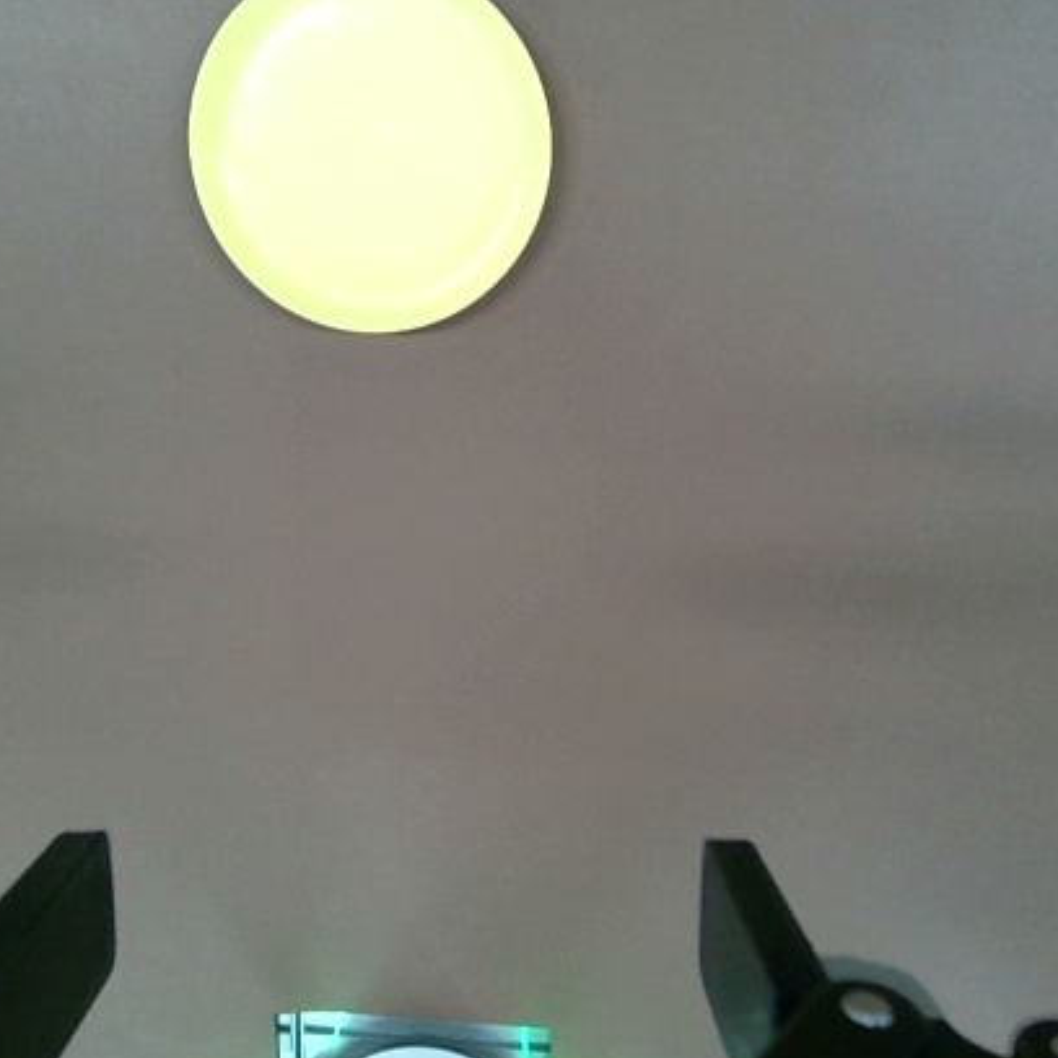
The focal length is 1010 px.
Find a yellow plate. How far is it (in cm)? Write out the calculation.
Position in the image: (369, 125)
Endpoints: (190, 141), (551, 141)
Size in the image = 551 - 190 = 361 px
True size ≈ 18.4 cm
Distance = focal length · true size / size in the image = 1010 · 18.4 / 361 = 51.5 cm
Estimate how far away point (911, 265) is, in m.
0.53
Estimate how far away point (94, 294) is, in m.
0.55
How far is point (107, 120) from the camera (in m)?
0.53
